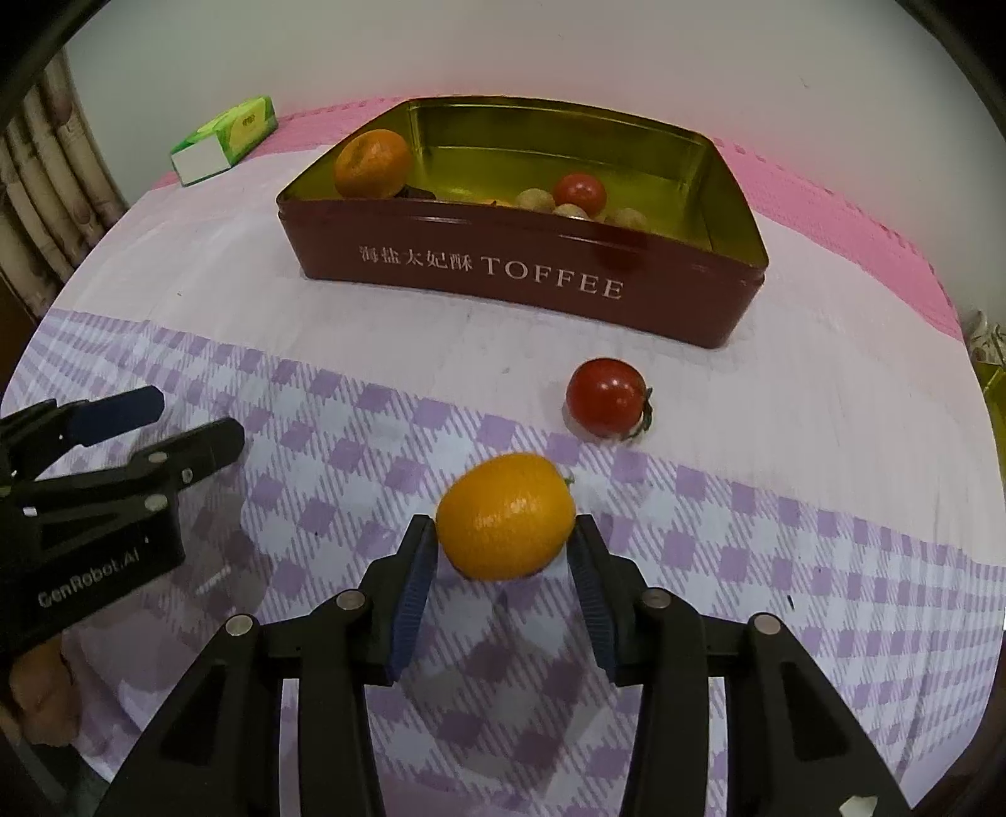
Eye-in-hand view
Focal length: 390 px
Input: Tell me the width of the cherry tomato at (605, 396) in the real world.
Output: Approximately 3.0 cm.
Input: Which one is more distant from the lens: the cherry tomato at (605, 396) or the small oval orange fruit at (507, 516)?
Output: The cherry tomato.
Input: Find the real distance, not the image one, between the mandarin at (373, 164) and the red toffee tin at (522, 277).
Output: Approximately 9.0 cm.
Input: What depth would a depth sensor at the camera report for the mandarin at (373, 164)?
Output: Approximately 14.2 cm.
